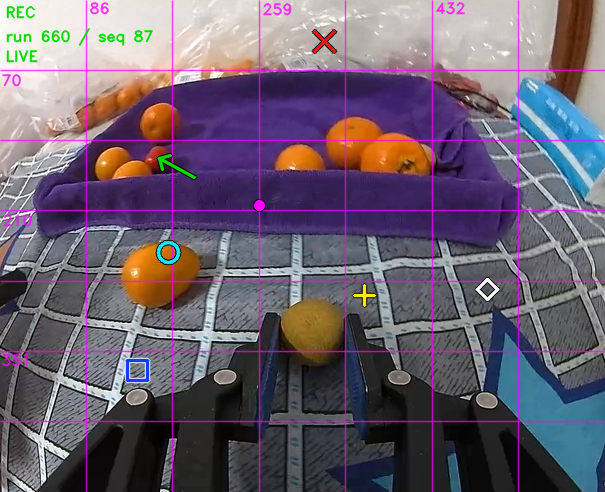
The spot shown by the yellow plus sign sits 13.8 centimeters from the camera.
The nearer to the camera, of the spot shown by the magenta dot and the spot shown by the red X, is the spot shown by the magenta dot.
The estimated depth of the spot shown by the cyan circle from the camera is 13.2 centimeters.
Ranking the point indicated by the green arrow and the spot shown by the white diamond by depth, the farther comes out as the point indicated by the green arrow.
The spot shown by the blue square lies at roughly 11.3 centimeters from the camera.
